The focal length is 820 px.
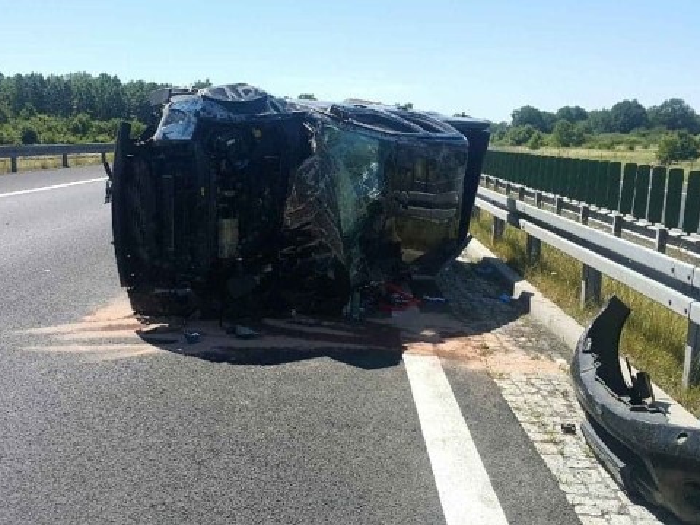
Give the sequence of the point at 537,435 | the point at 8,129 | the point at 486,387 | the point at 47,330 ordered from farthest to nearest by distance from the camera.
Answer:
the point at 8,129 > the point at 47,330 > the point at 486,387 > the point at 537,435

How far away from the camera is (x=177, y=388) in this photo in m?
4.96

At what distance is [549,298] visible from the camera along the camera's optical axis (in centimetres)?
770

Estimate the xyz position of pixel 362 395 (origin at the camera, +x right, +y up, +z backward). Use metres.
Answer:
(0.07, -0.81, -4.98)

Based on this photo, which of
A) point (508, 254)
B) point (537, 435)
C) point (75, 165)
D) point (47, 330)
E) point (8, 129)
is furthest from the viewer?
point (8, 129)

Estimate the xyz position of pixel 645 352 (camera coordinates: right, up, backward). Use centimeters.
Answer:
(210, -64, -594)

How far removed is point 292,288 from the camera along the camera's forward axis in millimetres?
6965

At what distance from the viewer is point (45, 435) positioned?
4053mm

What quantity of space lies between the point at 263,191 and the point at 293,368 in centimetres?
177

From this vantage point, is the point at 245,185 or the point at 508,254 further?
the point at 508,254

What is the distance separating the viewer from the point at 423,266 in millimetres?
7787

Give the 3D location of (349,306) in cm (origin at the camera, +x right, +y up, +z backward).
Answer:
(-1, -39, -720)

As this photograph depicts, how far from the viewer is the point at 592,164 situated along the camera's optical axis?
1160 centimetres

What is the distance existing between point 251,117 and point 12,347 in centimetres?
258

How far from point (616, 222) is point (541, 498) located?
5.88 metres

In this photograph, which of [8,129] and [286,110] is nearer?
[286,110]

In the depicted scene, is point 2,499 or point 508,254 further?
point 508,254

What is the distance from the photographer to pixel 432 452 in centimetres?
407

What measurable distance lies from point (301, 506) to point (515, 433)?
1453mm

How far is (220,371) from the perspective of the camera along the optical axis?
5417 millimetres

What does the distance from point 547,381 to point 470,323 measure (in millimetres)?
1801

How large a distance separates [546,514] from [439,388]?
181cm

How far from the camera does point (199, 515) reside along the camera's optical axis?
10.8 feet
